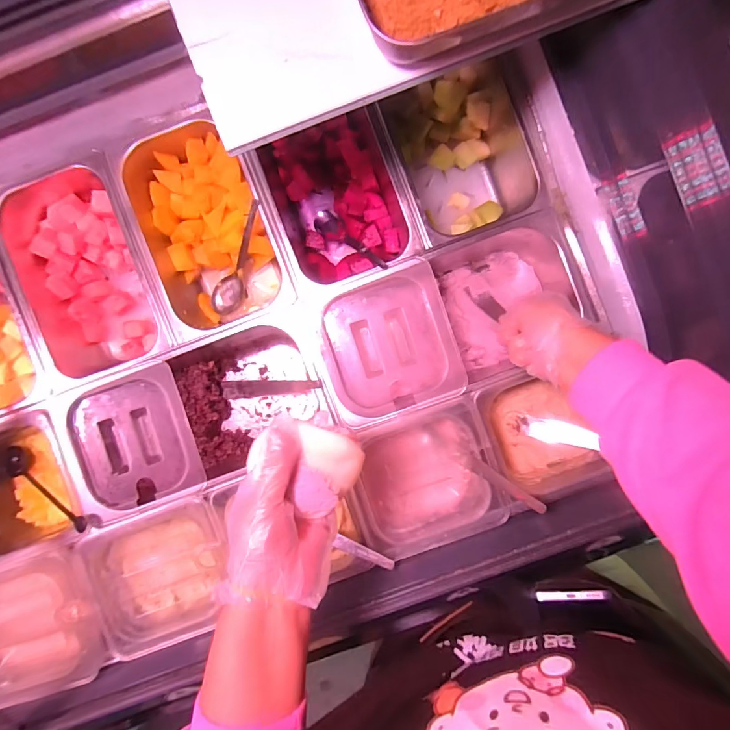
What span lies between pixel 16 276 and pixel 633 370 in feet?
2.262

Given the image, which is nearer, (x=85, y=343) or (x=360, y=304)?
(x=360, y=304)

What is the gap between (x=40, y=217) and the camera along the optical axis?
1.809 ft

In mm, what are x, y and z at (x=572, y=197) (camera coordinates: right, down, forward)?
(245, -198, 493)

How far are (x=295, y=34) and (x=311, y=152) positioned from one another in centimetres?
22.6

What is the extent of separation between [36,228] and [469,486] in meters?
0.654

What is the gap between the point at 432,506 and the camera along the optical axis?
0.533m

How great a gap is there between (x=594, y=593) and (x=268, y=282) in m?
0.534

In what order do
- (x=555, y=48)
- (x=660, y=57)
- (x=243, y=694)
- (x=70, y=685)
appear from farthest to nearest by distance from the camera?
(x=70, y=685)
(x=555, y=48)
(x=660, y=57)
(x=243, y=694)

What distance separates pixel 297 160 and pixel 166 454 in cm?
42.5

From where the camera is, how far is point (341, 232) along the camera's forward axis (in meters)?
0.579

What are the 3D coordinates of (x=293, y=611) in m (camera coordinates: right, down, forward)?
(-0.053, 0.183, 0.310)

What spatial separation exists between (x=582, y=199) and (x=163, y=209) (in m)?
0.520

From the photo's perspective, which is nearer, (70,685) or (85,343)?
(70,685)

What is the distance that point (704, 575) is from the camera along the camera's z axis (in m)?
0.270

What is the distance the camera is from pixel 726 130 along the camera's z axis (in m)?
0.331

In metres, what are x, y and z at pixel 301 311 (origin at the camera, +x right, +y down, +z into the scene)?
(-0.076, -0.065, 0.504)

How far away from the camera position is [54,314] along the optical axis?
1.815 feet

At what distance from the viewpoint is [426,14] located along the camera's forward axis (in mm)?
319

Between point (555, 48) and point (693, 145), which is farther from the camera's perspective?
point (555, 48)

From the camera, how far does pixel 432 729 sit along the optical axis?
23.6 centimetres

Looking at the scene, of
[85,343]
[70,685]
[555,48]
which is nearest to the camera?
[555,48]

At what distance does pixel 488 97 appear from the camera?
1.722 feet
